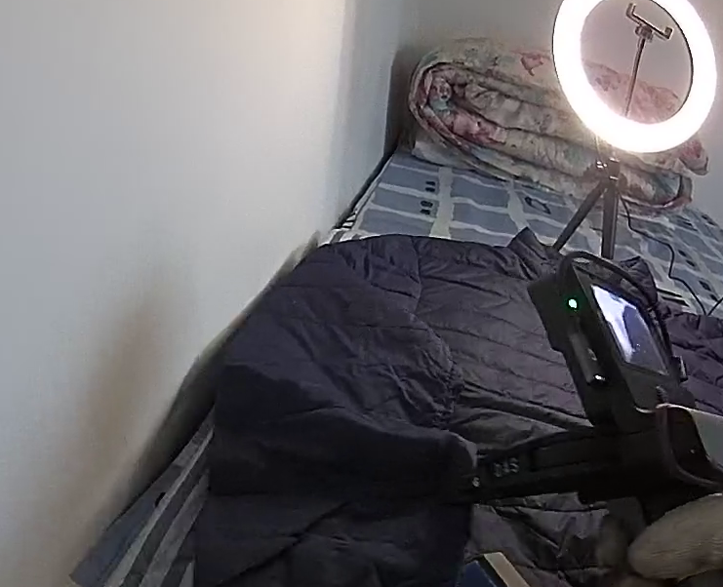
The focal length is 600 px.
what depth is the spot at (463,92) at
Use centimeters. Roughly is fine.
Roughly 129 centimeters from the viewpoint.
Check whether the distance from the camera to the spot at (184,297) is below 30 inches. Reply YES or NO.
YES
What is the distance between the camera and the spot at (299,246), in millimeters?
Its depth is about 729 millimeters.
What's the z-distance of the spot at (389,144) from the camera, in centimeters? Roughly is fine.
Estimated at 143 centimeters.
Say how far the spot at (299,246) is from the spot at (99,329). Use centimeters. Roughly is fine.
Around 44 centimeters, point to point.
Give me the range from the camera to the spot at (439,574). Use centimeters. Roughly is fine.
Approximately 30 centimeters.
